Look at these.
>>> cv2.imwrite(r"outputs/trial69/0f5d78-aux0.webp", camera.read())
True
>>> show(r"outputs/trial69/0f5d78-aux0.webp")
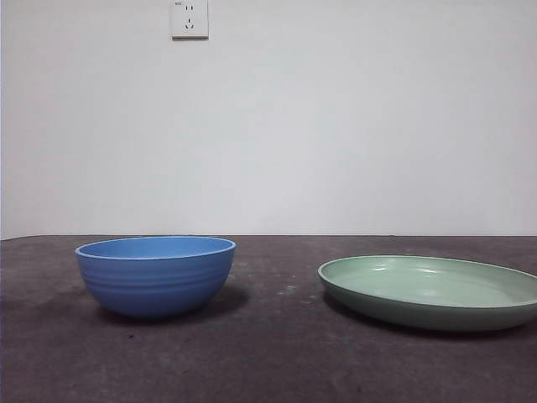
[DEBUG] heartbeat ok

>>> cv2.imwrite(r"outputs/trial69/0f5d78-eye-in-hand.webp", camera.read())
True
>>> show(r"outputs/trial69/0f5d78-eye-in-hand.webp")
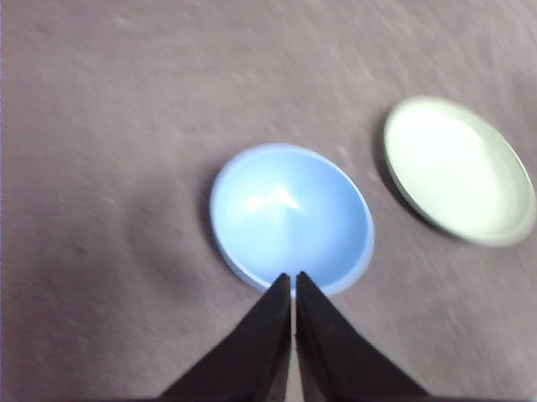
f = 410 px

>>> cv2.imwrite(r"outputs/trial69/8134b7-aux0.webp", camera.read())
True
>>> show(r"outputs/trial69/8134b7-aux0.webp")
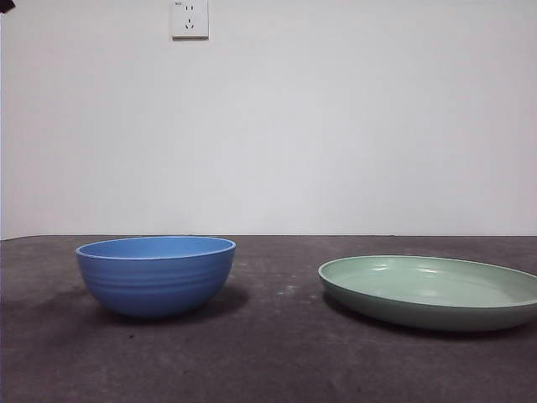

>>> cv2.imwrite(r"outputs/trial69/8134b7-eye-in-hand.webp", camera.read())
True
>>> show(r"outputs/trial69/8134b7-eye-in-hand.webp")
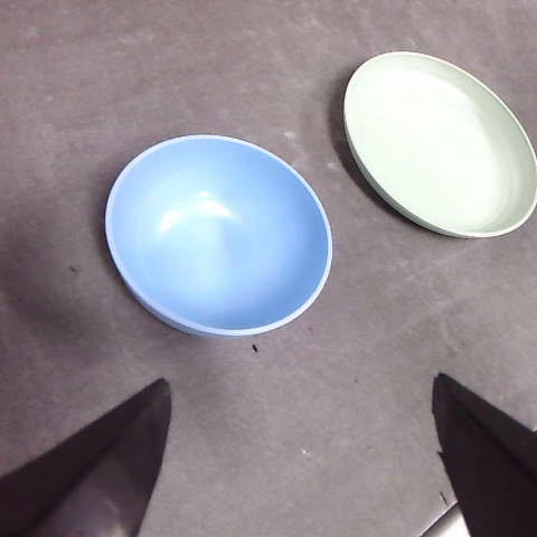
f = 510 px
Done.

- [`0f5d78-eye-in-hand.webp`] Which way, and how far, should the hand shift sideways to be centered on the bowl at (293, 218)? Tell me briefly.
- 0.2 centimetres left.
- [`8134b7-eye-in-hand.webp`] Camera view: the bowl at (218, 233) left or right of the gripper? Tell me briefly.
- Left, judging by the image.
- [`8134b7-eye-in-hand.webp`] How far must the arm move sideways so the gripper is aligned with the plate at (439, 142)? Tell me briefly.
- Probably 12.8 centimetres right.
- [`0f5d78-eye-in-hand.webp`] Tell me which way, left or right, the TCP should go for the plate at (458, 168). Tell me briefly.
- That's right.
